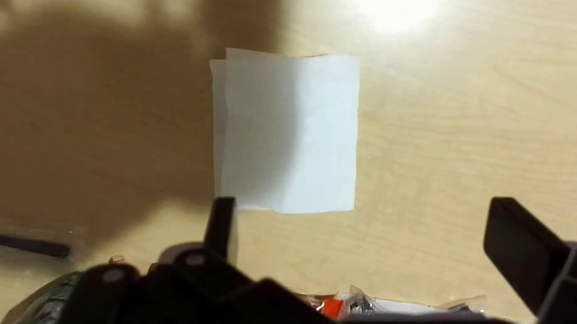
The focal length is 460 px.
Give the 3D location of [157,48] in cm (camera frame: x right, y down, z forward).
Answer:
(-11.7, -10.1, 41.0)

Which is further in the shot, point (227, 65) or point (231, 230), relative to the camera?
point (227, 65)

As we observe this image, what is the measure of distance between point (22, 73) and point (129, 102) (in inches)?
3.79

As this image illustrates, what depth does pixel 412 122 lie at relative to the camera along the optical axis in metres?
0.442

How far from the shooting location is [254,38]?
41.3 cm

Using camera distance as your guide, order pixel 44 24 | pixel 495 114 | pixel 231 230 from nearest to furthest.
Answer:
1. pixel 231 230
2. pixel 44 24
3. pixel 495 114

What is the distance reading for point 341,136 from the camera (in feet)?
1.449

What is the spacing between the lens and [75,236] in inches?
18.11

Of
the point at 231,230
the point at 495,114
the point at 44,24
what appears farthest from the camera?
the point at 495,114

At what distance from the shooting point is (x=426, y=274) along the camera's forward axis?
49.1 centimetres

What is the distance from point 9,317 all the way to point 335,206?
36.7cm

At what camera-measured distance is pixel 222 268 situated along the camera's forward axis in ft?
0.366

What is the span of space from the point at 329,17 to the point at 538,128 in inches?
8.98

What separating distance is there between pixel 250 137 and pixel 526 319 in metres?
0.365

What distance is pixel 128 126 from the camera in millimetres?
428

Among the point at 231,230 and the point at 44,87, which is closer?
the point at 231,230

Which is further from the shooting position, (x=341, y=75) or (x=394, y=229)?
(x=394, y=229)

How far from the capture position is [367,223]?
1.541ft

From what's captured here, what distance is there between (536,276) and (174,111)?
35.3 centimetres

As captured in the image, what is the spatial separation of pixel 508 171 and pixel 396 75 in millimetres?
151

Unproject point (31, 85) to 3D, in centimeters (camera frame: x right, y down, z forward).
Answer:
(-23.2, -6.9, 41.5)

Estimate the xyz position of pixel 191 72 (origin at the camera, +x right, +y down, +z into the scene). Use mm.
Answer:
(-88, -81, 418)

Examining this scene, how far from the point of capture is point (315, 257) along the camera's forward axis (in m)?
0.479
